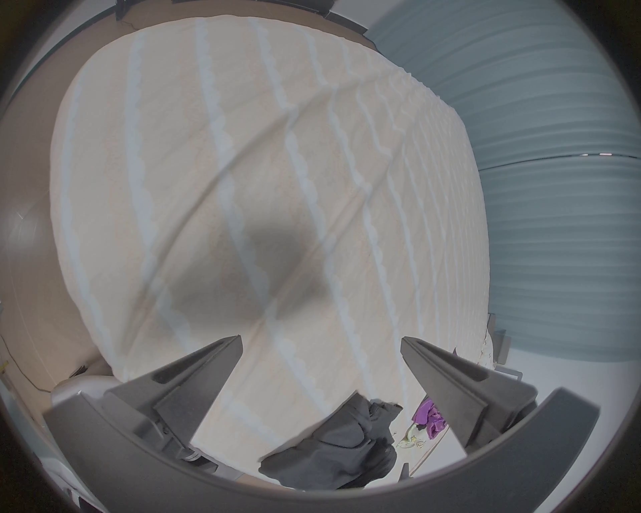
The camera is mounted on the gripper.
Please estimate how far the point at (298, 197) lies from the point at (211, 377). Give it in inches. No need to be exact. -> about 6 in
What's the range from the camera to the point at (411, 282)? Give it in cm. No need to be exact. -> about 27 cm
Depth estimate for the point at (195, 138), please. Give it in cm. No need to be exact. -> about 11 cm
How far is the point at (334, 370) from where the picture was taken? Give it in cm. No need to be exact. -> about 19 cm
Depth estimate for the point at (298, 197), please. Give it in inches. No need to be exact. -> about 6 in
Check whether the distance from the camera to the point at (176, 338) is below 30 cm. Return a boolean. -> true
